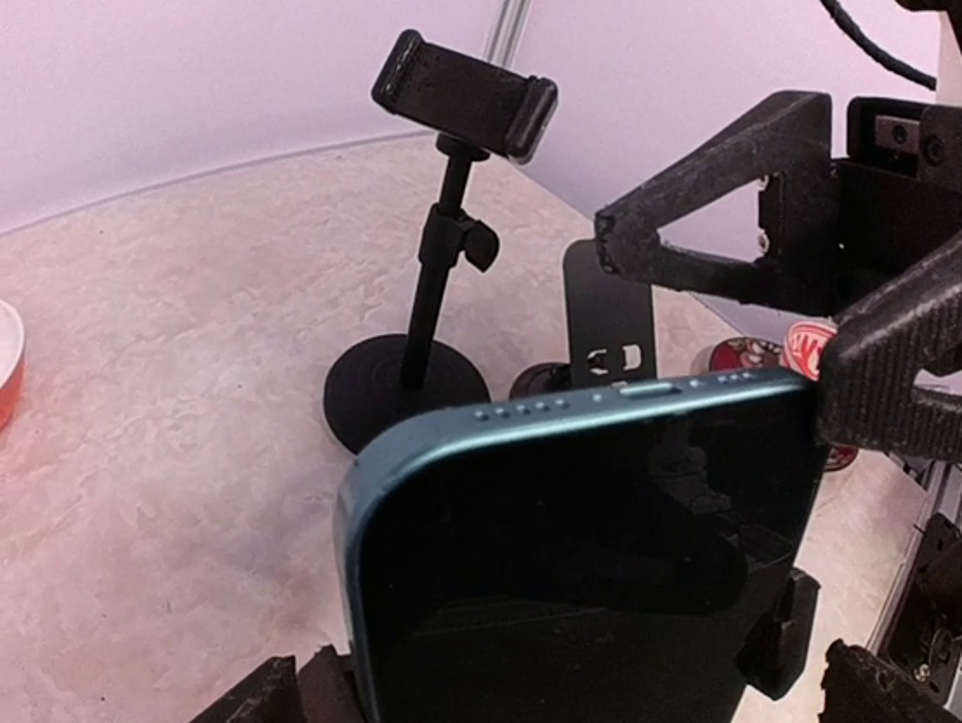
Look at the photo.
How far across, left or right, is the tall clamp stand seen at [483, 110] from the jaws?
(A) 0.031 metres right (B) 0.031 metres left
-> B
depth of the phone seen at [565, 562]
(A) 0.127 metres (B) 0.042 metres (C) 0.073 metres
-> C
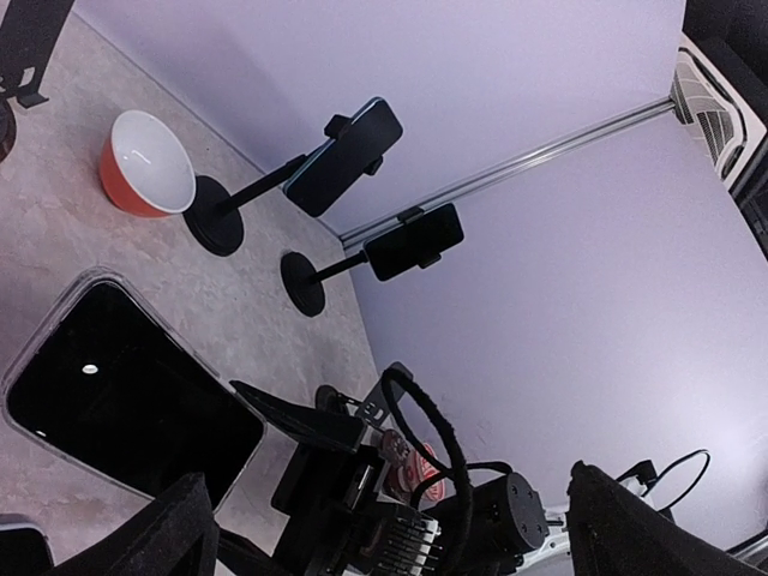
How far across, left or right, is the orange bowl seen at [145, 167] from the jaws?
(A) 0.249 metres left (B) 0.249 metres right
-> A
depth of the orange bowl
(A) 0.710 metres (B) 0.382 metres
-> B
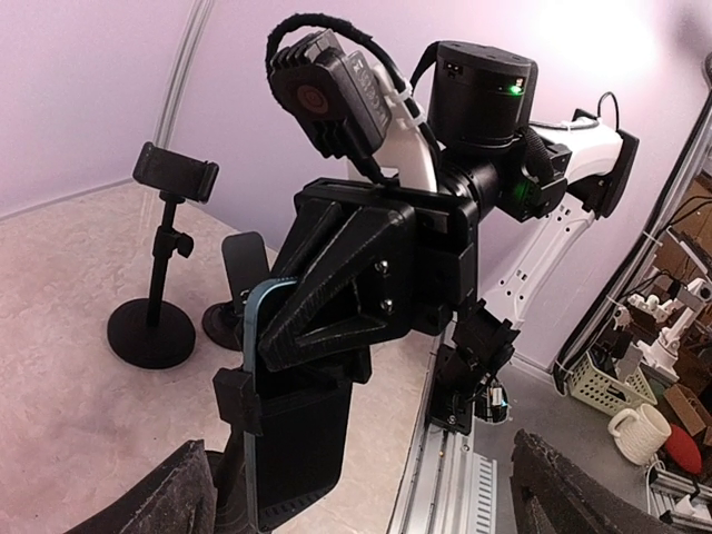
How far across, left or right, is the tall clamp stand seen at [151, 333] from the jaws?
(A) 0.244 metres left (B) 0.244 metres right
-> A
depth of the tall clamp stand seen at [151, 333]
(A) 0.420 metres (B) 0.198 metres (C) 0.093 metres
-> A
